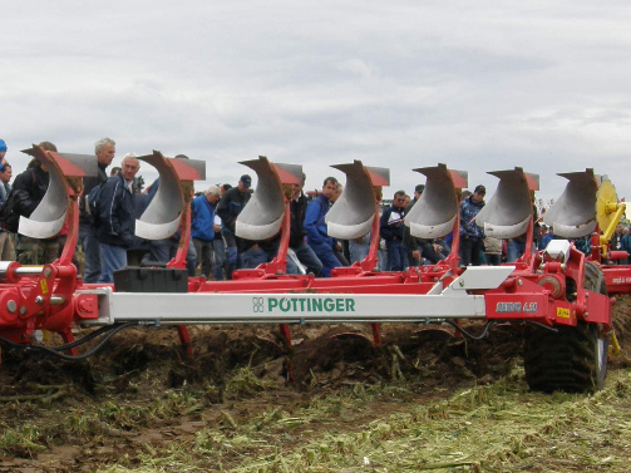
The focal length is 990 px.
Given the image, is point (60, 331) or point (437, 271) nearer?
point (60, 331)

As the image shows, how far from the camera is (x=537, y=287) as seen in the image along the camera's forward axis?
6891 millimetres

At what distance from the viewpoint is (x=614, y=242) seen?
2455cm

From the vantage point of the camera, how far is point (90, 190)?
8293 millimetres

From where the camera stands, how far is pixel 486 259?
14333 millimetres

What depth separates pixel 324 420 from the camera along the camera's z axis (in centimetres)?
582

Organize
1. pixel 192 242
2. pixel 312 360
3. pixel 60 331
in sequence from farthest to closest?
pixel 192 242, pixel 312 360, pixel 60 331

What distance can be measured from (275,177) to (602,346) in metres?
2.82

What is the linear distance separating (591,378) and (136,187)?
4281mm

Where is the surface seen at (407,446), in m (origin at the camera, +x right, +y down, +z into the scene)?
(0.46, 1.05, 4.99)

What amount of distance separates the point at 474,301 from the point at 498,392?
82cm

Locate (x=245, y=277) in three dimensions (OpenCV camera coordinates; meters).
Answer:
(-0.55, 0.33, 7.79)

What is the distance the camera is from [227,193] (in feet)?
39.8

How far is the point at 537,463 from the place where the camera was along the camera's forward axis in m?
4.66

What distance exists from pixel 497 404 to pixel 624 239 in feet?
66.9

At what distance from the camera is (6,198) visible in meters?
9.75

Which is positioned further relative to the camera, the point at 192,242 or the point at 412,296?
the point at 192,242

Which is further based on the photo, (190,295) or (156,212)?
(156,212)

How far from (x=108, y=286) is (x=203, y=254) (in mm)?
7799

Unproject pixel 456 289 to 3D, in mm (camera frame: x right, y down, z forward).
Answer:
(939, 352, 6648)

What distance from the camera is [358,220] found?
27.6 feet

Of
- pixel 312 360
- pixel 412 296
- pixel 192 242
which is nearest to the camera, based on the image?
pixel 412 296

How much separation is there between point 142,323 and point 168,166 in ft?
6.27
